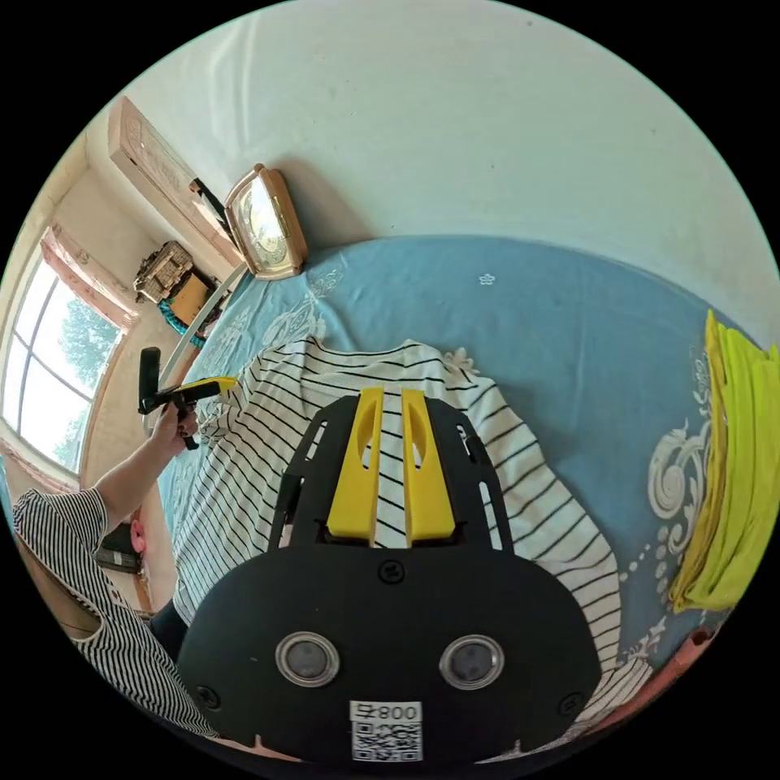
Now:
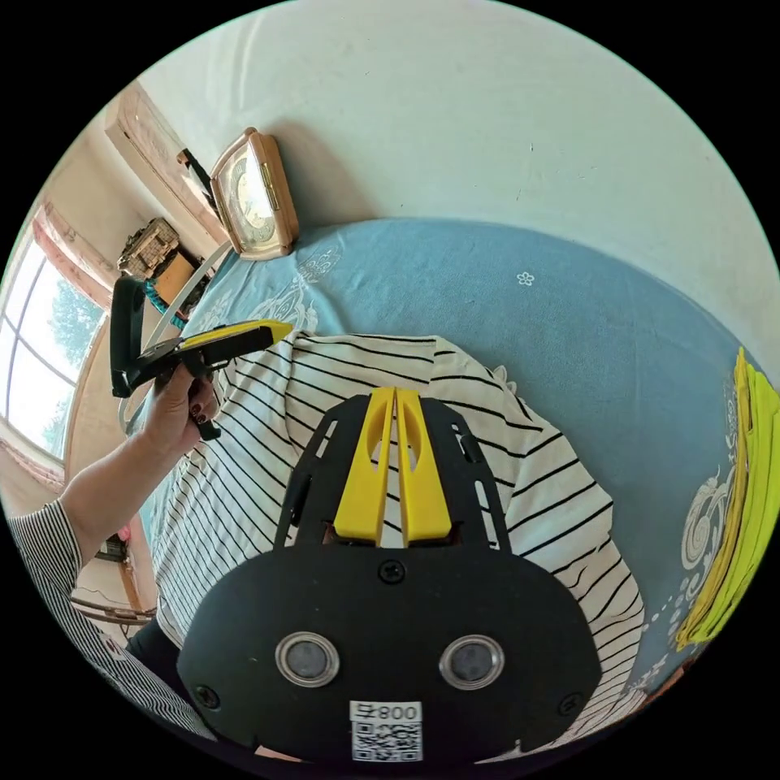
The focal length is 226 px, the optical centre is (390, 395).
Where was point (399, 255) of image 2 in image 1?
[388, 271]
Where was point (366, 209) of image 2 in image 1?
[363, 231]
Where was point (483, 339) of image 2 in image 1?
[448, 331]
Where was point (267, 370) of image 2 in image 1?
[288, 369]
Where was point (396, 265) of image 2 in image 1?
[386, 279]
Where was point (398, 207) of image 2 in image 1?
[389, 227]
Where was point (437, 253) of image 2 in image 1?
[418, 266]
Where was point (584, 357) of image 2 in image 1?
[533, 336]
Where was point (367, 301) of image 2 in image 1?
[364, 311]
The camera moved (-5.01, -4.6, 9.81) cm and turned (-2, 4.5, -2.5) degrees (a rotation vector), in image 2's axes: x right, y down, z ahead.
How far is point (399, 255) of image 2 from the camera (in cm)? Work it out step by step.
Same point in image 1: (388, 271)
Lens distortion: too large to triangulate
Estimated depth: about 43.1 cm
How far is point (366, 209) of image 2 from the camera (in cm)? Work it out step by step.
Same point in image 1: (363, 231)
Lens distortion: too large to triangulate
Estimated depth: about 56.8 cm
